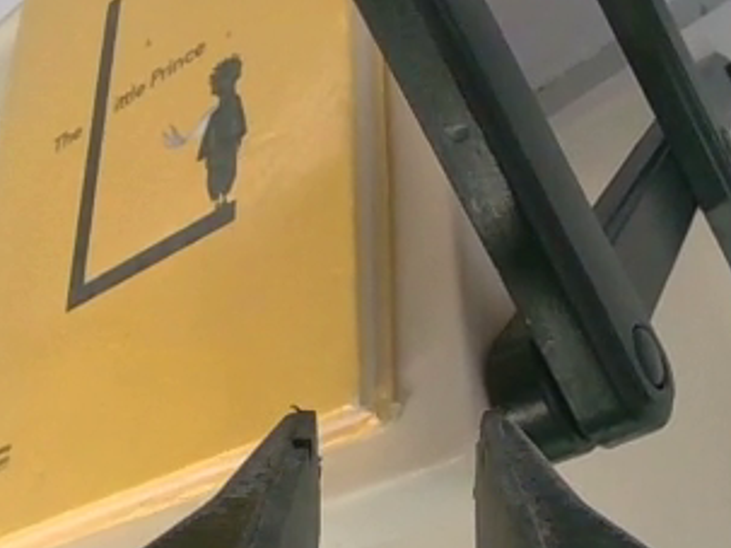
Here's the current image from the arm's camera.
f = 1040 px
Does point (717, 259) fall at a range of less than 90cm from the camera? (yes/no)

Yes.

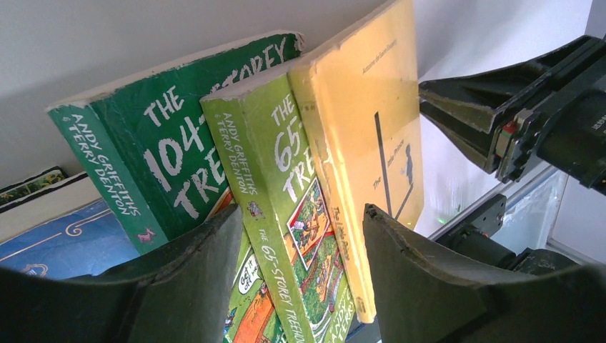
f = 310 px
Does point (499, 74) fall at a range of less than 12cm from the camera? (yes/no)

No.

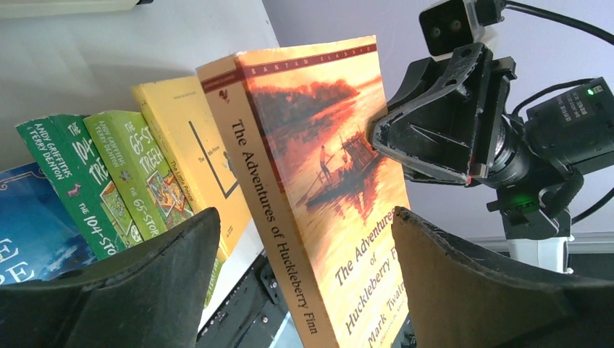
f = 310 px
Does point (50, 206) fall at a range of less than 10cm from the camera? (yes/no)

No.

